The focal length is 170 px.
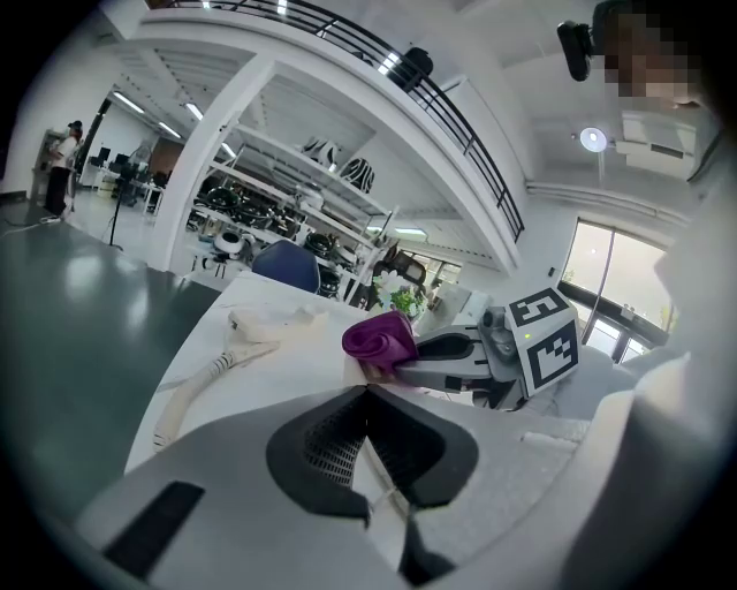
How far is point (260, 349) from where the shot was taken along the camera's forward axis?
0.22 meters

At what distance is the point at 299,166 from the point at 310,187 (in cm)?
34.1

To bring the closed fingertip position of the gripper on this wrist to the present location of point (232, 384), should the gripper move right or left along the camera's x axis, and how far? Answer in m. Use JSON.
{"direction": "left", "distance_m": 0.152}

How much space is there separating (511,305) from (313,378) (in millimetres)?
268

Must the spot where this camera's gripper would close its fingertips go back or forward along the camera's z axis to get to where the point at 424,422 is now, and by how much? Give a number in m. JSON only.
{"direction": "back", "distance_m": 0.047}

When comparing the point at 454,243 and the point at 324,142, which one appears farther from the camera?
the point at 454,243

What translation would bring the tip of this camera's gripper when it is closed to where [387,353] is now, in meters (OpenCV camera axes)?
(0.016, 0.007, 0.070)

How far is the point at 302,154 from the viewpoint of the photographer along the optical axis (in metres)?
1.31

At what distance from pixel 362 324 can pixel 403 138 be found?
216.5 centimetres

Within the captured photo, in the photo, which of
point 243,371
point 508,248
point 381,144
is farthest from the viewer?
point 508,248

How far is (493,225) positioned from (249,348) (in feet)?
11.26

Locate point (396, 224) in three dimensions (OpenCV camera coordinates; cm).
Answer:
(82.1, -190.3, 432.9)

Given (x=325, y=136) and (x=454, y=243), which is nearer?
(x=325, y=136)

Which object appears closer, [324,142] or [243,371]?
[243,371]

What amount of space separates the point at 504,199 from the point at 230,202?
14.353ft

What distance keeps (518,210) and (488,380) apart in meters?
4.95

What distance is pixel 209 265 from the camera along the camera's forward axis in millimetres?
1331

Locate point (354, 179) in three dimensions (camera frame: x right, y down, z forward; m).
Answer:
(-0.116, -1.208, 1.589)

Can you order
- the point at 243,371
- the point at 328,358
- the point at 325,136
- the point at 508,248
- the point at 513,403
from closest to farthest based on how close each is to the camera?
the point at 513,403 < the point at 243,371 < the point at 328,358 < the point at 325,136 < the point at 508,248

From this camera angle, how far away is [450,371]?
155 mm

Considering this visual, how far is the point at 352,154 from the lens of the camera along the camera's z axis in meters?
2.52

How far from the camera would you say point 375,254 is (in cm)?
194.3

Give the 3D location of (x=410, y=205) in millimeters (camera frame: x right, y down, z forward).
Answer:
(964, -1945, 3409)

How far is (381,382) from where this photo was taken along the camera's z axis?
0.19 metres

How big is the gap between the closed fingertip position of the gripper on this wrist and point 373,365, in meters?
0.10

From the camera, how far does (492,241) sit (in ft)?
8.35

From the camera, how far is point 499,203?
2542mm
